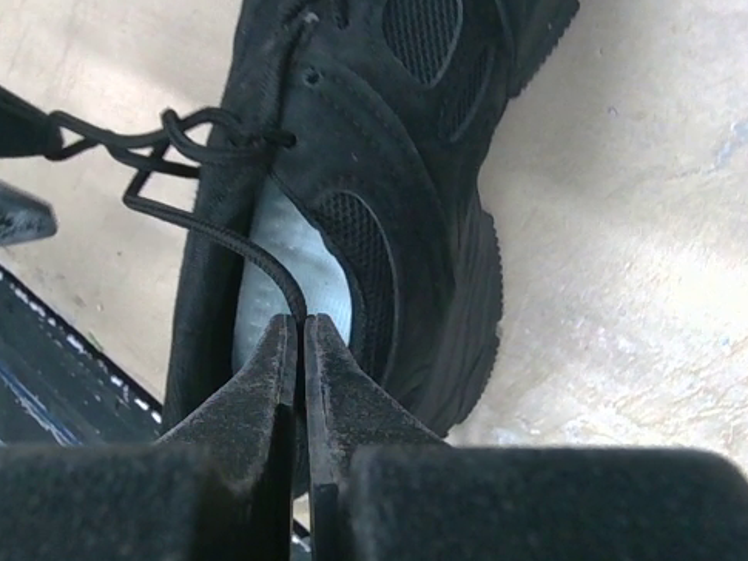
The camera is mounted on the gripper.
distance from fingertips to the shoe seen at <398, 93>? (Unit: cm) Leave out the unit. 6
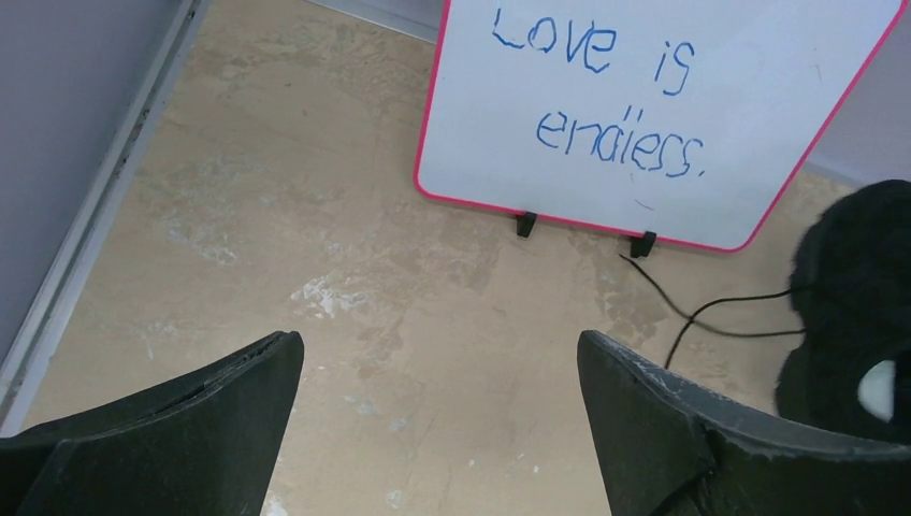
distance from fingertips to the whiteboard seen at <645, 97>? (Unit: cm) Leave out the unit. 41
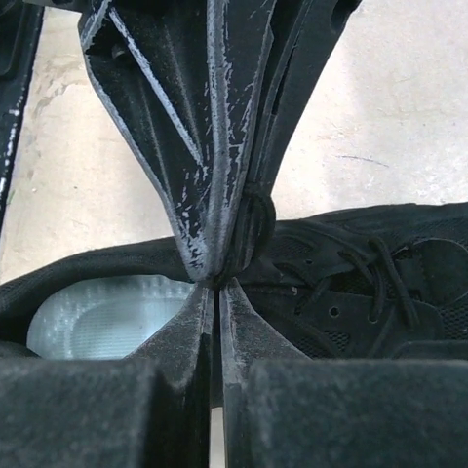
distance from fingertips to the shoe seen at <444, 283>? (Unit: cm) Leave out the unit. 9
